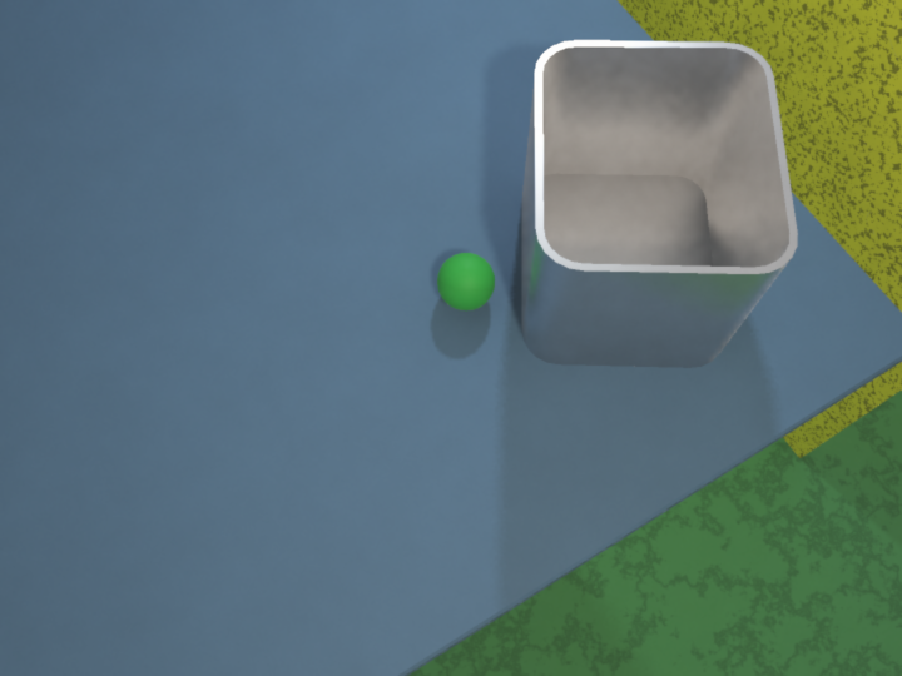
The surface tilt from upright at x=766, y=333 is 90 deg.
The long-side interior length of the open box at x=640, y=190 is 0.148 m.
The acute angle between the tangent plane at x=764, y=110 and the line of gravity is 1 deg.
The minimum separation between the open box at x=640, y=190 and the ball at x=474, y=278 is 0.019 m.
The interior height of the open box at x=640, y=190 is 0.132 m.
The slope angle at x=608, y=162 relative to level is 90 deg.
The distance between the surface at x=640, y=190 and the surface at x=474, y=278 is 0.157 m.
